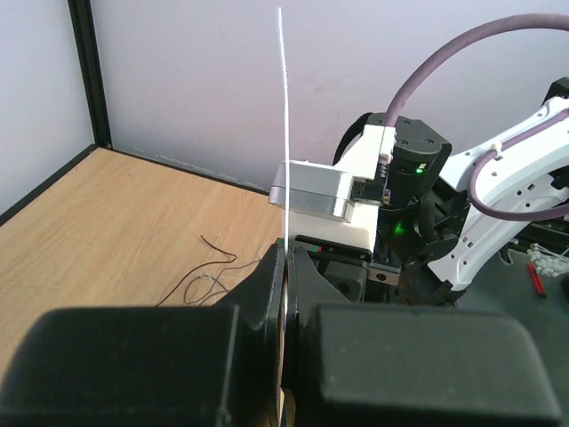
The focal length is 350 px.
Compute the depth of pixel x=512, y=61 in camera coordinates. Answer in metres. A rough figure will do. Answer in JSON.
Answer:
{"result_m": 0.61}
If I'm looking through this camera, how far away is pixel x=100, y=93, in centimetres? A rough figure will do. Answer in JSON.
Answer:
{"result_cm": 81}
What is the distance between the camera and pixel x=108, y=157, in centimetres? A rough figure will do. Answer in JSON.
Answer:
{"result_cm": 82}
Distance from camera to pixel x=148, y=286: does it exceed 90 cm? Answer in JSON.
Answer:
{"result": false}
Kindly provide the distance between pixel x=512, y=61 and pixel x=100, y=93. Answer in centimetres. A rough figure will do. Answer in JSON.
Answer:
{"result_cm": 86}
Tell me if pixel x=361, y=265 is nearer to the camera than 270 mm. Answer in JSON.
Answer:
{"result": true}
